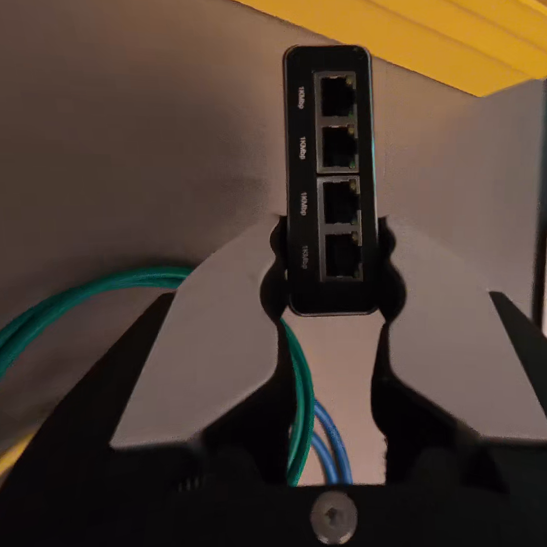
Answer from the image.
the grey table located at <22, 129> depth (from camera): 202 millimeters
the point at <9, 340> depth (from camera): 190 millimeters
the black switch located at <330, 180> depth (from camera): 115 millimeters
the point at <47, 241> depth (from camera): 206 millimeters
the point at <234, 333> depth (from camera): 87 millimeters
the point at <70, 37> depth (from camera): 206 millimeters
